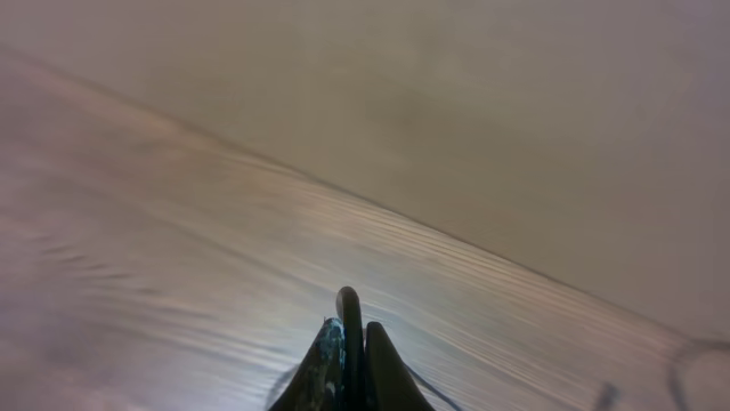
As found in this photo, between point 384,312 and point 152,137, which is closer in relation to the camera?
point 384,312

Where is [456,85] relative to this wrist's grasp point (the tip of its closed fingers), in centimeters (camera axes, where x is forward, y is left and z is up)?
(29.2, -10.0, 15.9)

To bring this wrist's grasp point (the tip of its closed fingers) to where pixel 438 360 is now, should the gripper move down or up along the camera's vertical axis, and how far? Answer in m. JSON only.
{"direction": "down", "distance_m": 0.172}

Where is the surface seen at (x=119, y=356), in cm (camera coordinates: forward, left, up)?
(43.9, 29.1, -18.3)

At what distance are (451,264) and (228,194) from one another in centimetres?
36.0

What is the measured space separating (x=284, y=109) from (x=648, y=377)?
0.63m

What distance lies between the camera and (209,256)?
20.46 inches

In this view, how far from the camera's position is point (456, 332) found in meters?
0.51

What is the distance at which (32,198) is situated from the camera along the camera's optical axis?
1.731ft

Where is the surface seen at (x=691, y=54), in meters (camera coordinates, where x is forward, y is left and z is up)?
(0.287, -0.259, 0.117)

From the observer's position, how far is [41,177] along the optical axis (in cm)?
54.7

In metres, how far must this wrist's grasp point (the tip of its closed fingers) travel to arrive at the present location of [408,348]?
0.43

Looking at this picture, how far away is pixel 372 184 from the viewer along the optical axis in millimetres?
569

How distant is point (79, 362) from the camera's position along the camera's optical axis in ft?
1.41

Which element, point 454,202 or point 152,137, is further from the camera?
point 152,137

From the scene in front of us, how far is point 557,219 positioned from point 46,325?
651 millimetres

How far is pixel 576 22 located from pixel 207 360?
0.52 m

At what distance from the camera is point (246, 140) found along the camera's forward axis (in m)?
0.61

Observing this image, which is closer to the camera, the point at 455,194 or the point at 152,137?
the point at 455,194

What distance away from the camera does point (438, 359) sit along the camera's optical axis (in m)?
0.49

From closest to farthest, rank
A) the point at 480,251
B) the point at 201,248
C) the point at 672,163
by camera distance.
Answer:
the point at 672,163
the point at 201,248
the point at 480,251

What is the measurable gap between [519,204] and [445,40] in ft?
0.79

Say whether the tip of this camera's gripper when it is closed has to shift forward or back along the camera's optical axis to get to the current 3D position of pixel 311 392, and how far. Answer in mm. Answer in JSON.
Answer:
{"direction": "back", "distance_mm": 35}

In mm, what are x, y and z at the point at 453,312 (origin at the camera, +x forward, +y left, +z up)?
(525, -130, -154)

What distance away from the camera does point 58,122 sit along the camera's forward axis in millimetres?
601

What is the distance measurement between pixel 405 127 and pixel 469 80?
103 millimetres

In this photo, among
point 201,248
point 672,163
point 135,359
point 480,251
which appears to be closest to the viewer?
point 672,163
